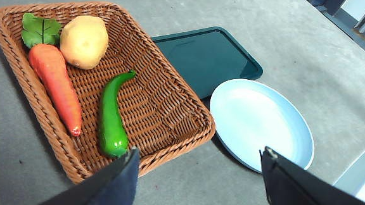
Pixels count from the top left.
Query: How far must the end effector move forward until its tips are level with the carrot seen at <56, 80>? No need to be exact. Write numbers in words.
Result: Twenty-three centimetres
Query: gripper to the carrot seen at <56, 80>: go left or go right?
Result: Left
